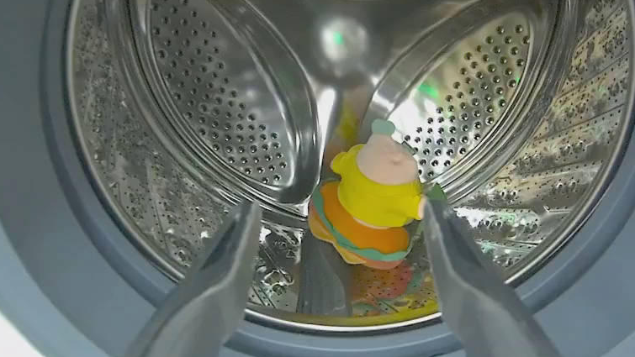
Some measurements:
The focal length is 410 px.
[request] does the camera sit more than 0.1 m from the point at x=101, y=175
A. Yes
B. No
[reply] A
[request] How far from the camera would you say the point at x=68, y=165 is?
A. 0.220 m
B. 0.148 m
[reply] A
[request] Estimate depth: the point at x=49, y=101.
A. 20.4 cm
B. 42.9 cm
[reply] A
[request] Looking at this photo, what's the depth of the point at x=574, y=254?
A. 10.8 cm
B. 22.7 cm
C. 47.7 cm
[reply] B
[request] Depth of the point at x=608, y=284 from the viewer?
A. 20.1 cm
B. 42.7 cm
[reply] A
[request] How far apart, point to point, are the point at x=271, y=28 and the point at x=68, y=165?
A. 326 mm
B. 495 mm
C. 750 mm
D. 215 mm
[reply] A
